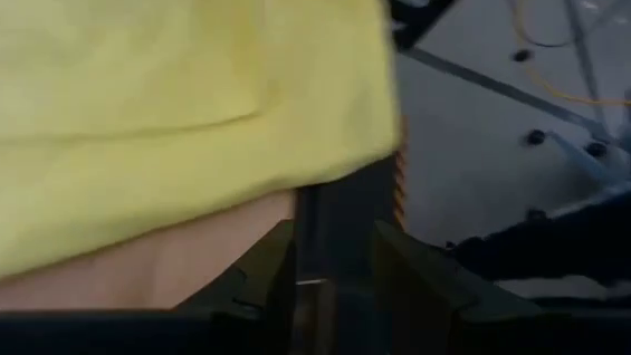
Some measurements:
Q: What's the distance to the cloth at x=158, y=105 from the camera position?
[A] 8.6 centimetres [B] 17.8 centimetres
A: [B]
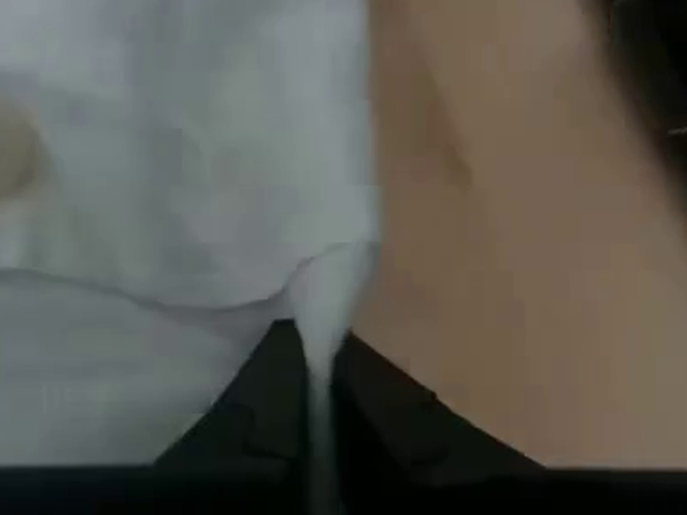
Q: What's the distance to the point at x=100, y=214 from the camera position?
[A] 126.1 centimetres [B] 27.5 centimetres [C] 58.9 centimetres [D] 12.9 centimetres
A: [D]
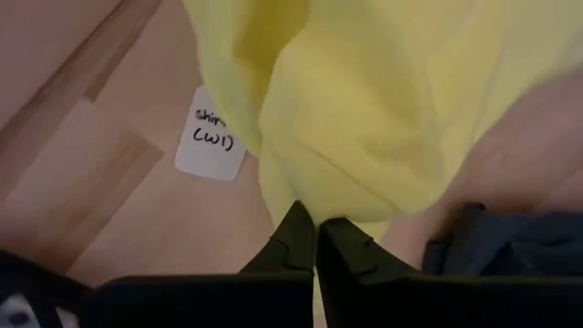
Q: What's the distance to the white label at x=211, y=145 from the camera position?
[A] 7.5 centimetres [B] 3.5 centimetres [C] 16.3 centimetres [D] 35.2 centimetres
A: [C]
